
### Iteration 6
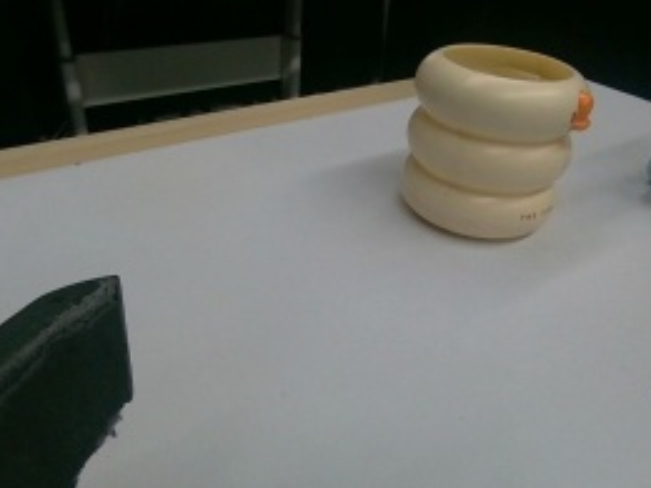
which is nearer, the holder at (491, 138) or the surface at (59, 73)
the holder at (491, 138)
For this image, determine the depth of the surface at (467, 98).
about 291 millimeters
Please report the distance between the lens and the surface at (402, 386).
about 231 millimeters

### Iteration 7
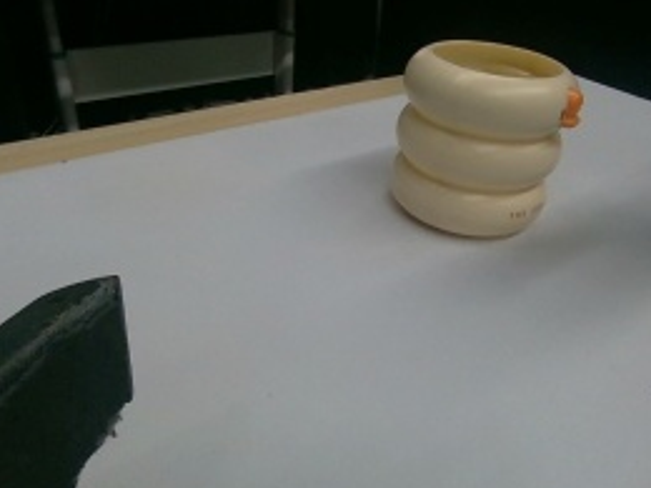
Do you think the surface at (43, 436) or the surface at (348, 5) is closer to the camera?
the surface at (43, 436)
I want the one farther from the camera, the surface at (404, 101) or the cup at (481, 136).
the surface at (404, 101)
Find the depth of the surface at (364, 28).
about 2107 millimeters
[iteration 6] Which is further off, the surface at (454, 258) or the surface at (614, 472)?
the surface at (454, 258)
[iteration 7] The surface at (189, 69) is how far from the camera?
about 1719 millimeters
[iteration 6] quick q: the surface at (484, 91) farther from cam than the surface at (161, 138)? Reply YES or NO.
NO
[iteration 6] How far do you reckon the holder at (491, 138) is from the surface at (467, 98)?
about 26 millimeters
